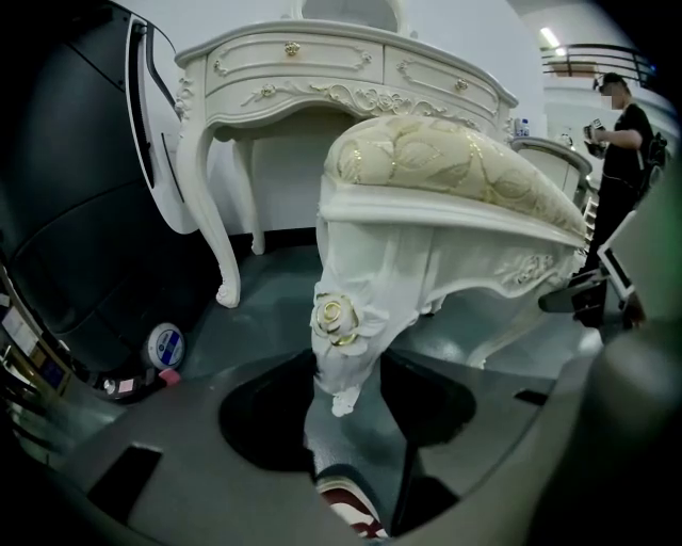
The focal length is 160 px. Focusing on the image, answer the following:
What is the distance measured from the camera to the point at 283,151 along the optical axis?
16.70 inches

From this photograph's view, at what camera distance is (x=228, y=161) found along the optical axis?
0.355m

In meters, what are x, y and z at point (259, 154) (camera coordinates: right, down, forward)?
(-0.268, -0.378, 0.413)

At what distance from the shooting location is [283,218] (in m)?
0.544

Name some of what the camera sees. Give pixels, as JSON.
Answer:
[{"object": "person", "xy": [619, 140]}, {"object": "tape roll", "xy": [162, 347]}, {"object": "stool leg", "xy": [344, 331]}, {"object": "white dressing table", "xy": [319, 76]}]

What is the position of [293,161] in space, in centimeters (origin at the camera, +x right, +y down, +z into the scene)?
(-16.1, -35.9, 44.9)

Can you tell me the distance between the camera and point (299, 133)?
393mm

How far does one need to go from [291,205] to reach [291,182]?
3.01 inches

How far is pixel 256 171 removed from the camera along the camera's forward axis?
1.466ft

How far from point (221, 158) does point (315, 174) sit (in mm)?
298

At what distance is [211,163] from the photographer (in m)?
0.345

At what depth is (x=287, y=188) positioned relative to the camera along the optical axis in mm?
497

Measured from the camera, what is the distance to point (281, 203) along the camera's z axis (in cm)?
51.9
